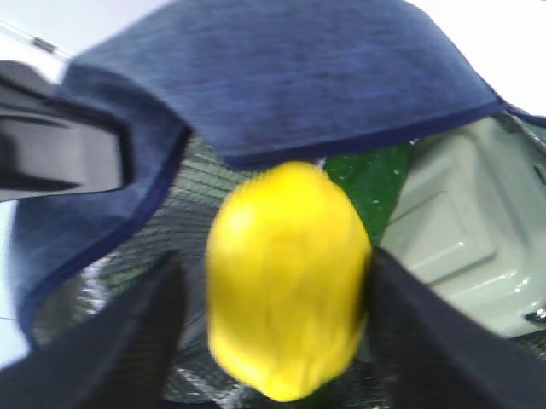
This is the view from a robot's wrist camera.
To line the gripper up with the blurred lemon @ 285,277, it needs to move 0.3 cm to the right.
